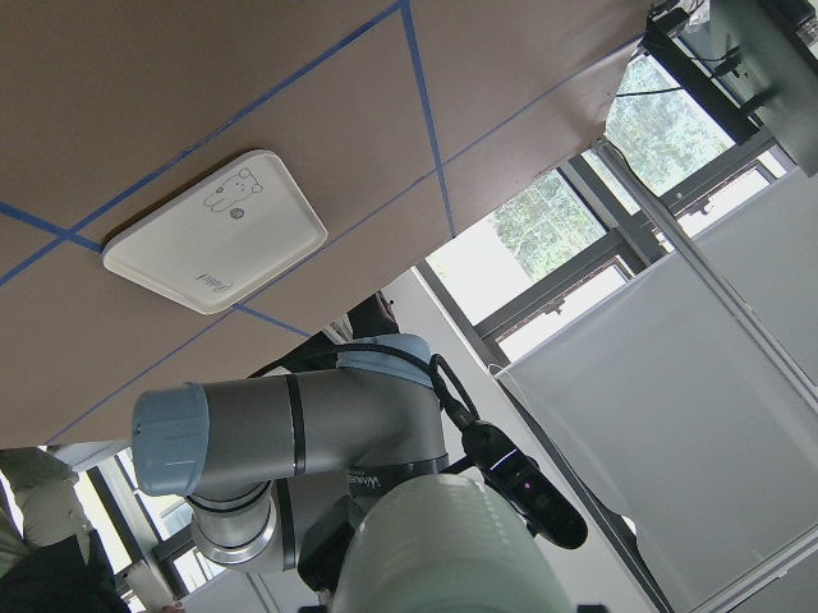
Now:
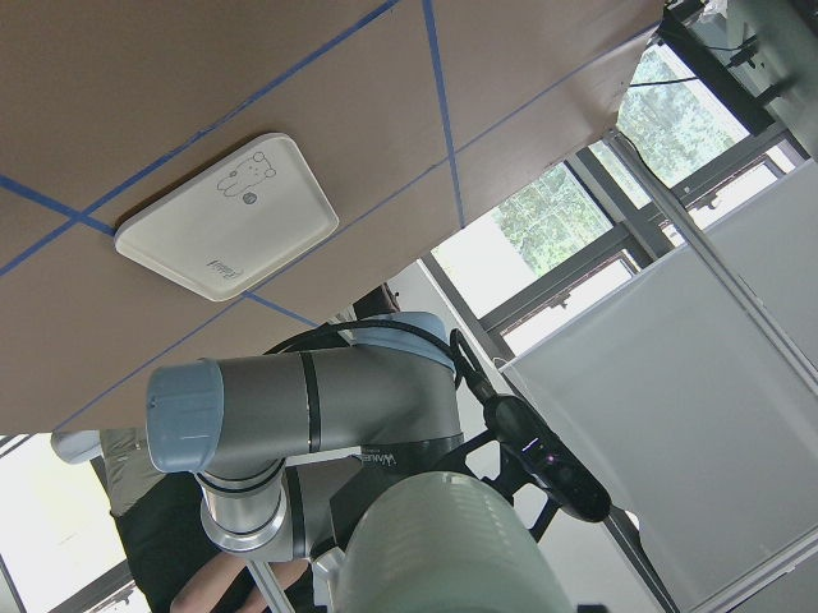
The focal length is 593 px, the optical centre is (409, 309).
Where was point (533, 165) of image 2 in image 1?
[522, 175]
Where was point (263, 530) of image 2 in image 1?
[253, 543]
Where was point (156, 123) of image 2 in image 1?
[141, 143]
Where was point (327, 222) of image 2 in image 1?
[316, 235]
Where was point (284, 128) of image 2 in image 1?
[269, 145]
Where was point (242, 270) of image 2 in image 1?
[231, 283]
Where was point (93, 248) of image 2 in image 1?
[82, 265]
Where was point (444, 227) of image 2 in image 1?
[434, 238]
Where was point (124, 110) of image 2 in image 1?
[109, 131]
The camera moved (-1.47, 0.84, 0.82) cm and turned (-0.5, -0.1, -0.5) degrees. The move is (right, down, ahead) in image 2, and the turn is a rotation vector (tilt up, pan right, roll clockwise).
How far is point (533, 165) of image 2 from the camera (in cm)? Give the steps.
Same point in image 1: (522, 175)
Lens distortion: small
Corrected for the turn = (522, 175) rotated by (0.5, 0.1, 0.5) degrees = (524, 171)
Disparity in x = 524 - 533 = -9 px, too small to triangulate
Depth: about 121.7 cm
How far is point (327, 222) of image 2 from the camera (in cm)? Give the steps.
Same point in image 1: (316, 235)
Lens distortion: small
Corrected for the turn = (316, 235) rotated by (0.5, 0.1, 0.5) degrees = (318, 229)
Disparity in x = 318 - 327 = -9 px, too small to triangulate
Depth: about 89.1 cm
